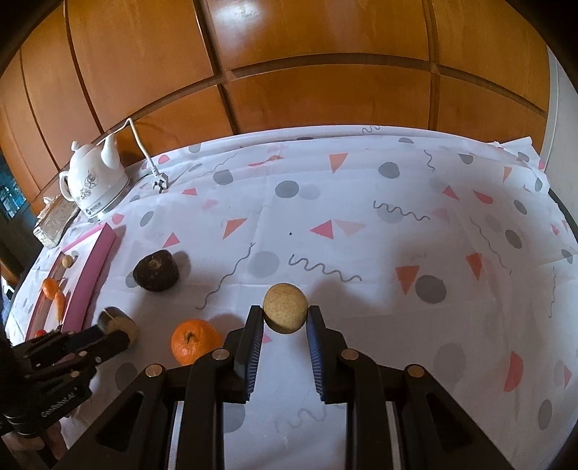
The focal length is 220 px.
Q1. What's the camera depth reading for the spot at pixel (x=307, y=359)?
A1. 14.3 cm

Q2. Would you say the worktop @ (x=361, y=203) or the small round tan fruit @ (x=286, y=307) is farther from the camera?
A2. the worktop

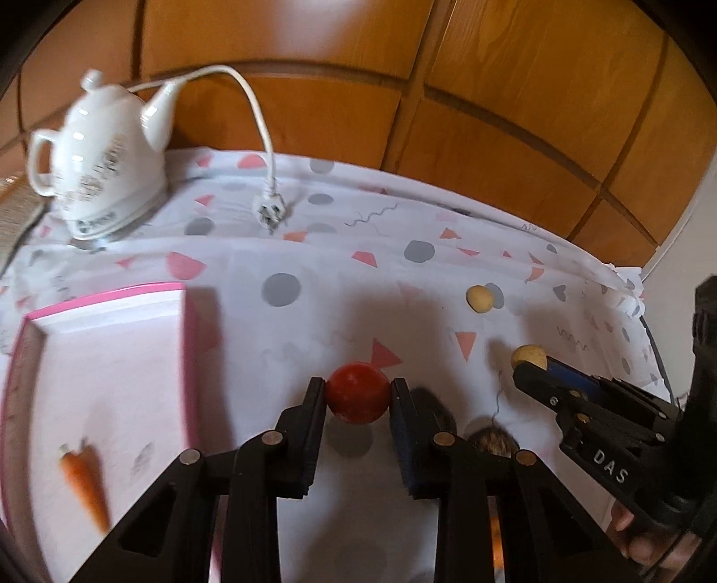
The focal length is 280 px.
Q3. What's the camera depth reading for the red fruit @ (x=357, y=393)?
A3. 11.1 cm

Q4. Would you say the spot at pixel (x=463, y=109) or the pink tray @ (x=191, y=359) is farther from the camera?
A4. the spot at pixel (x=463, y=109)

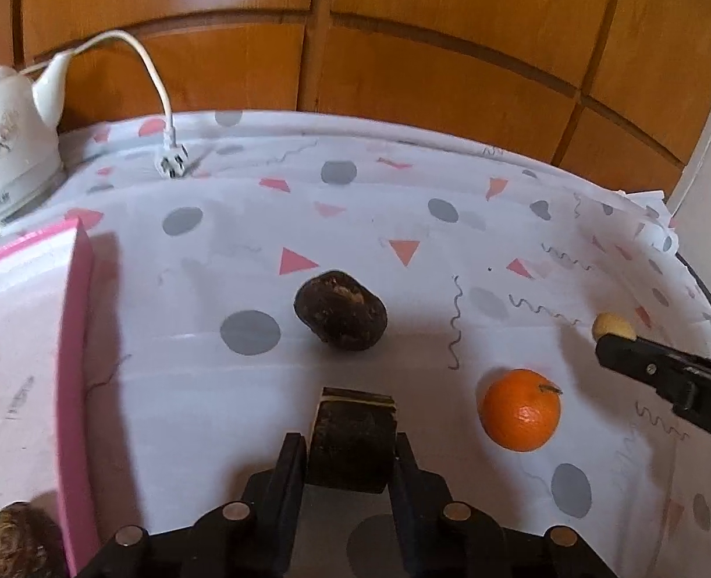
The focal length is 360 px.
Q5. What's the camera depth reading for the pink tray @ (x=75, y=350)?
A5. 13.0 cm

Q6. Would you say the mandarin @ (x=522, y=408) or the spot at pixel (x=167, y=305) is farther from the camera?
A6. the spot at pixel (x=167, y=305)

